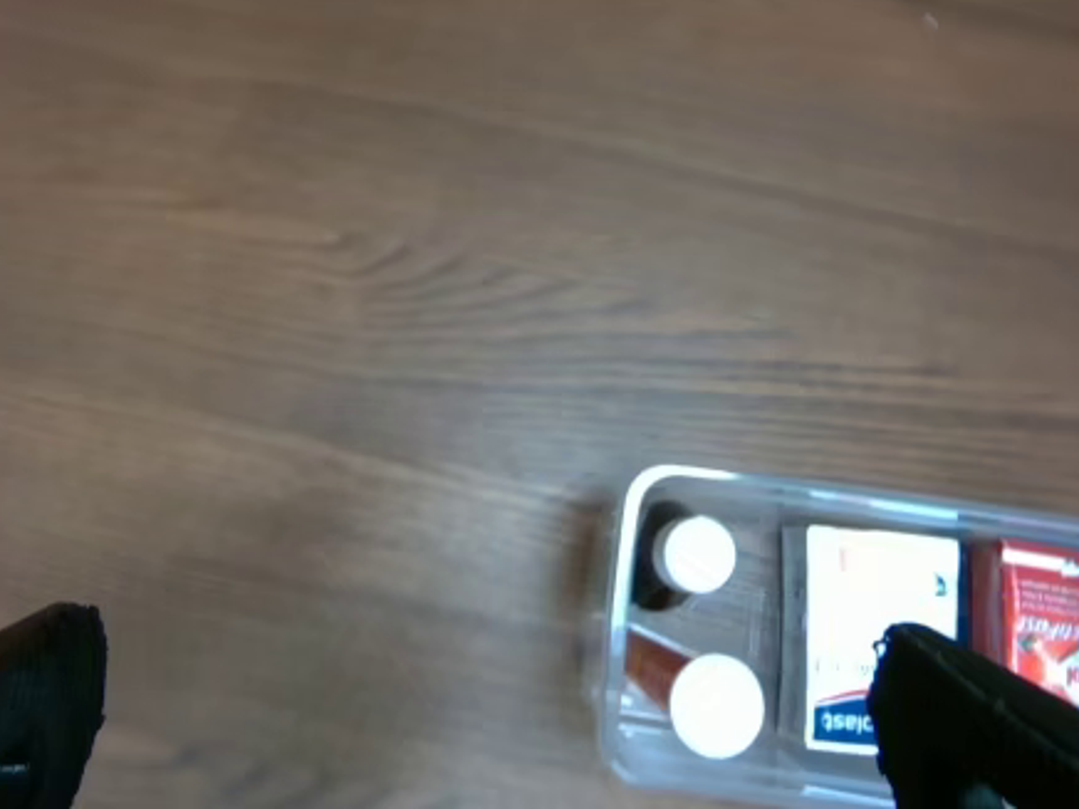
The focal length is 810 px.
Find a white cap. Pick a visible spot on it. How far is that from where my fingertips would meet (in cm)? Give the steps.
Where the fingertips would meet: pixel (478, 650), depth ≈ 9.5 cm
White cap: pixel (716, 696), depth ≈ 28.9 cm
Ahead = object depth - fingertip depth = 28.9 - 9.5 = 19.4 cm
Right of the fingertips ≈ 8.4 cm
Down from the fingertips ≈ 8.5 cm
Total distance = √(ahead² + right² + down²) = √(19.4² + 8.4² + 8.5²) = 22.8 cm
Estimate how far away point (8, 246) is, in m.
0.444
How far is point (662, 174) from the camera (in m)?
0.489
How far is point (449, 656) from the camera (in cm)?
41.6
